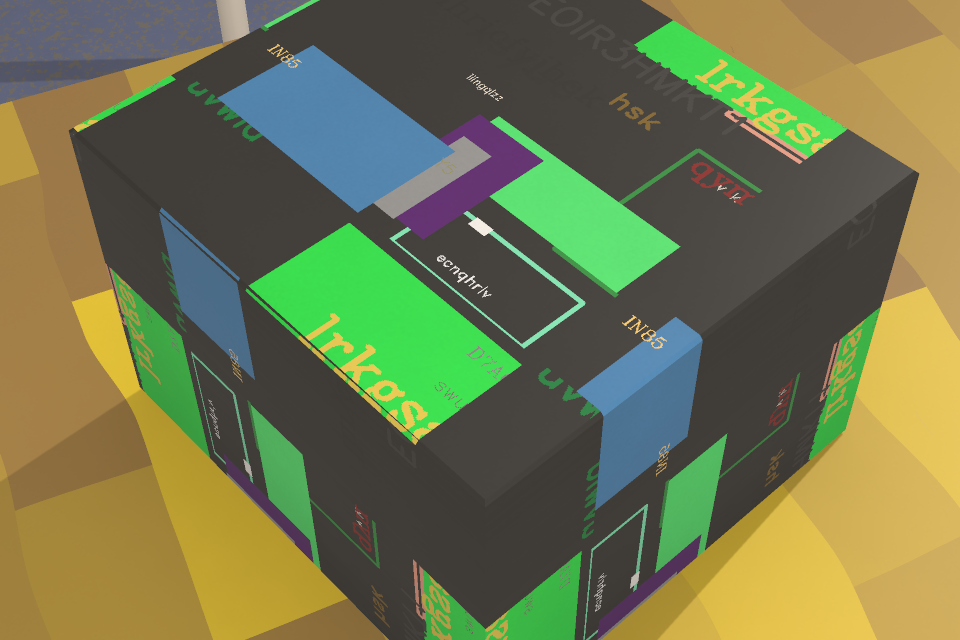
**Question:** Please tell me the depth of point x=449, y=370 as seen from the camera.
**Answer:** Around 26.9 cm

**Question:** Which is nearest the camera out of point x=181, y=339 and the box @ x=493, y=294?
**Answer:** The box @ x=493, y=294

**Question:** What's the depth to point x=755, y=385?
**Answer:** Around 30.6 cm

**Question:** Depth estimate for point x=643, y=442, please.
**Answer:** Around 28.2 cm

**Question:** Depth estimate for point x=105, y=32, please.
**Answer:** Around 163.4 cm

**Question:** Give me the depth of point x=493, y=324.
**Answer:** Around 27.6 cm

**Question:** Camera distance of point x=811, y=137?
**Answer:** Around 30.8 cm

